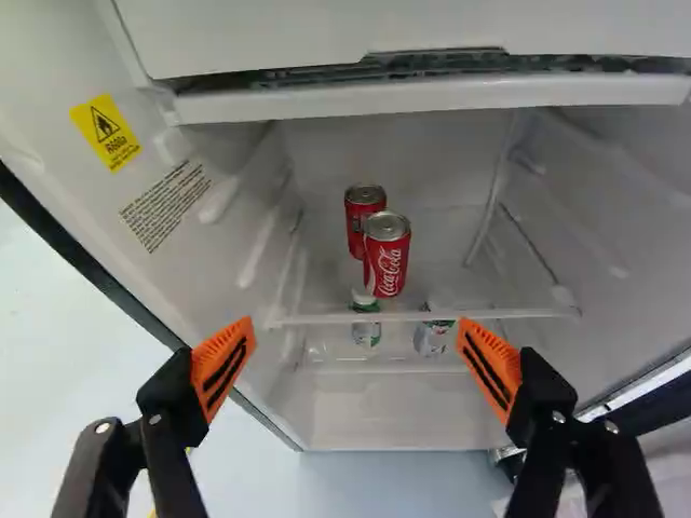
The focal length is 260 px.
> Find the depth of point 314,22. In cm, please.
Around 13 cm.
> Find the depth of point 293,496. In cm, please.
Around 51 cm.
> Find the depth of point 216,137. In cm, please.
Around 23 cm.
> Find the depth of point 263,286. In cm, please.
Around 33 cm.
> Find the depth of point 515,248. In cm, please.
Around 44 cm.
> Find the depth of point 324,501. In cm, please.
Around 50 cm.
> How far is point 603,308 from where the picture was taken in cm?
Around 28 cm.
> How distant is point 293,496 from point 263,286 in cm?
Around 47 cm.
